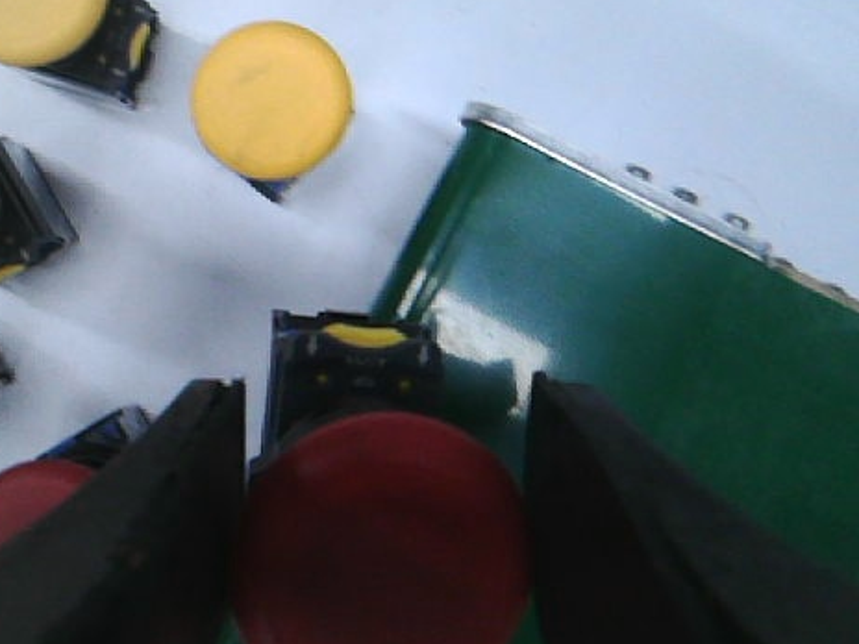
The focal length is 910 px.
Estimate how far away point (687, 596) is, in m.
0.075
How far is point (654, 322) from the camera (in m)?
0.221
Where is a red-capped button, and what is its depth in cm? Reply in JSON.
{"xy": [380, 570], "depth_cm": 11.3}
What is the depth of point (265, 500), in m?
0.114
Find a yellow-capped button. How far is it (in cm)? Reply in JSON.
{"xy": [273, 91], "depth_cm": 21.6}
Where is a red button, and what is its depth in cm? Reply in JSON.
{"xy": [23, 493], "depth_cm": 20.7}
